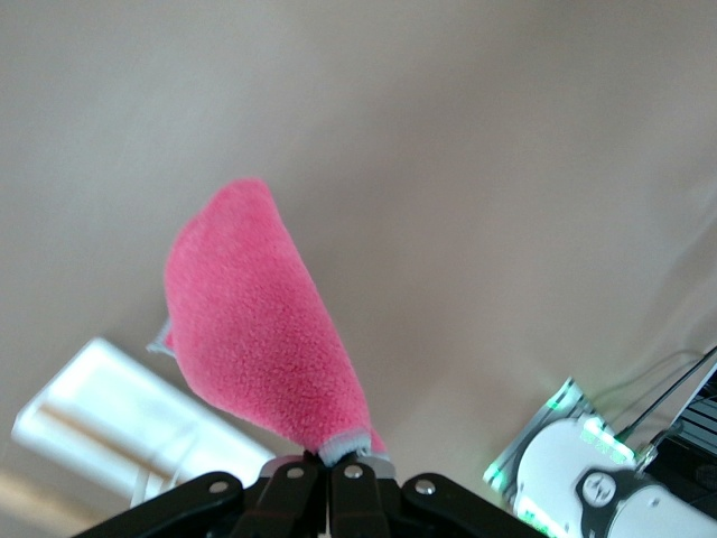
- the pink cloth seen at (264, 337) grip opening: 5.7 cm
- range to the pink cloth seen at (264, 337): 14.9 cm
